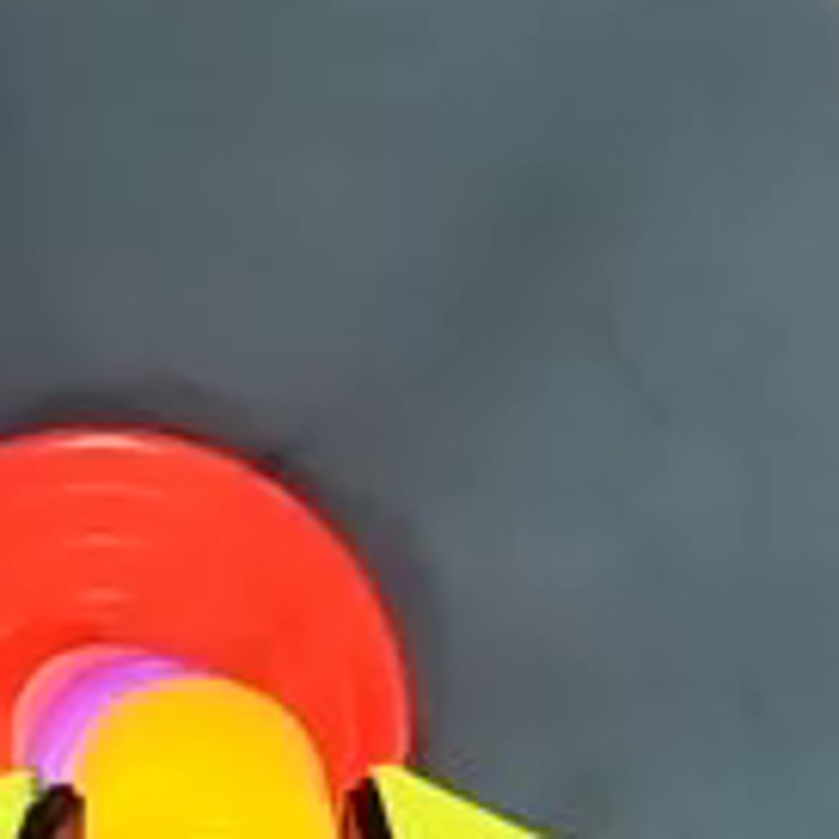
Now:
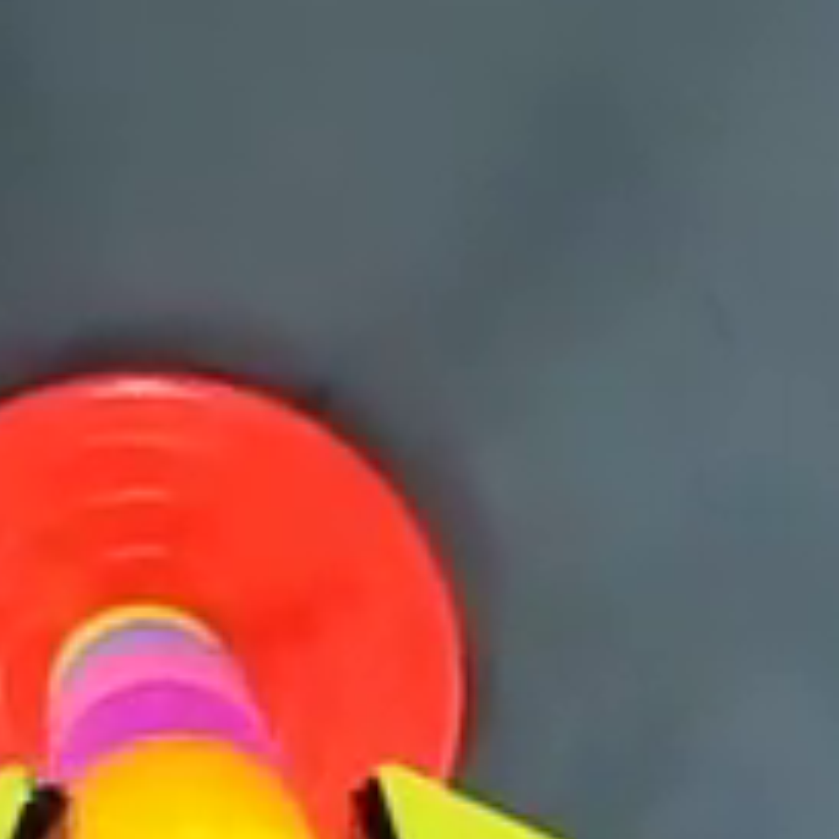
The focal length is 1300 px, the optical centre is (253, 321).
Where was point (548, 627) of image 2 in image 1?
[489, 690]
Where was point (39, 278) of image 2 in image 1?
[21, 338]
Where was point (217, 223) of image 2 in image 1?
[191, 296]
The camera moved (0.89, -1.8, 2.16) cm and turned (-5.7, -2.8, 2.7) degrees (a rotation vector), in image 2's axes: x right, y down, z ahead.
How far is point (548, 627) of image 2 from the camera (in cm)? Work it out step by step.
Same point in image 1: (489, 690)
Lens distortion: too large to triangulate
Estimated depth: about 35.2 cm
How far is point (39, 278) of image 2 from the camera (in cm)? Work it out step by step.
Same point in image 1: (21, 338)
Lens distortion: small
With the camera's turn undone = (21, 338) rotated by (5.7, 2.8, -2.7) degrees = (83, 218)
Disparity in y = 218 - 278 = -60 px
Pixels from centre = 218 - 321 = -103 px
Depth = (focal length * move down - pixels from centre * move ahead) / disparity = (1300 * (-1.8) - (-103) * 2.16) / (-60) = (-2340 - (-222.48)) / (-60) = -2117.52 / (-60) = 35.3 cm
